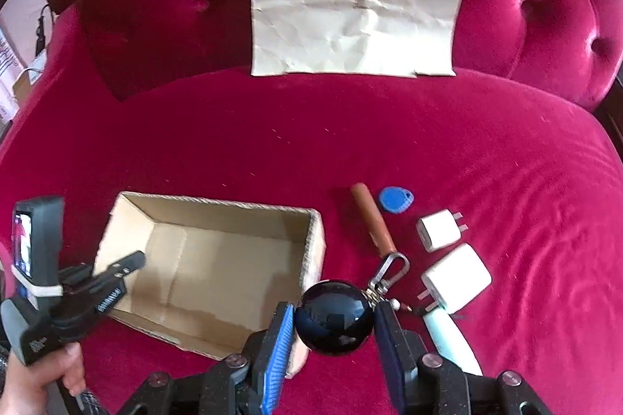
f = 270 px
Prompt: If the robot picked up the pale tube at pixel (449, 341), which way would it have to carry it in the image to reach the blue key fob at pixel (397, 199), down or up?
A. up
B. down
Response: A.

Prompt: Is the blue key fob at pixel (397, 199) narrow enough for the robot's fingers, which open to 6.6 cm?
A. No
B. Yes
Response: B.

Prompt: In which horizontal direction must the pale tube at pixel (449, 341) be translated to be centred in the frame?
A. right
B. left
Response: B.

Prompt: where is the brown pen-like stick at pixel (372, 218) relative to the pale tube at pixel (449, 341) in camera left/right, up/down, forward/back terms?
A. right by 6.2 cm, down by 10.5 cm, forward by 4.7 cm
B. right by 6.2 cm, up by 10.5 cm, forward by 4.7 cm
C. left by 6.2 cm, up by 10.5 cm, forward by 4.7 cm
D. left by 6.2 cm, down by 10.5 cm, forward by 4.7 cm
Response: C.

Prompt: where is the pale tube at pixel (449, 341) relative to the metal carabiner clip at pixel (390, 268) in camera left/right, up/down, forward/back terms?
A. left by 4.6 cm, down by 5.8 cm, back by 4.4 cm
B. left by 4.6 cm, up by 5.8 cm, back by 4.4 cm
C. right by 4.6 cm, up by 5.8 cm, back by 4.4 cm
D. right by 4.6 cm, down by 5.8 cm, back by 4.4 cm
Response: D.

